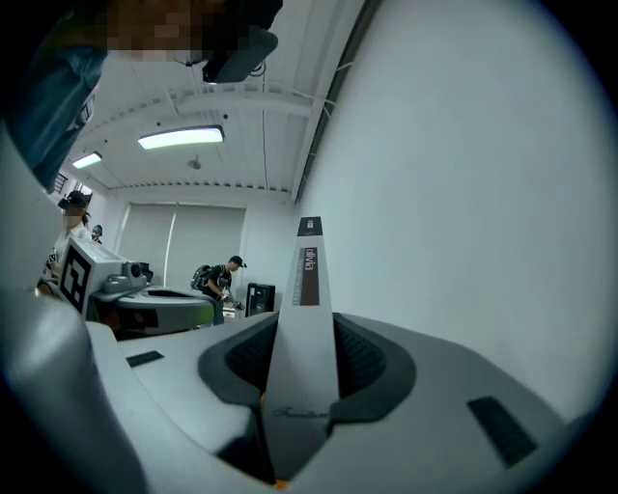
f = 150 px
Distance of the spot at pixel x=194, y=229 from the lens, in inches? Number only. 98.1
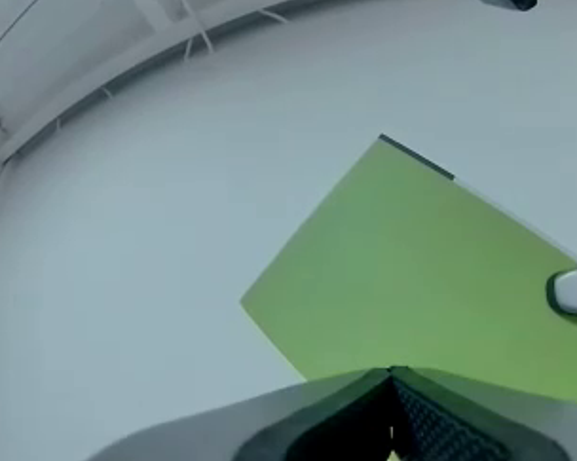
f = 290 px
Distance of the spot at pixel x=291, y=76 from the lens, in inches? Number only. 39.0
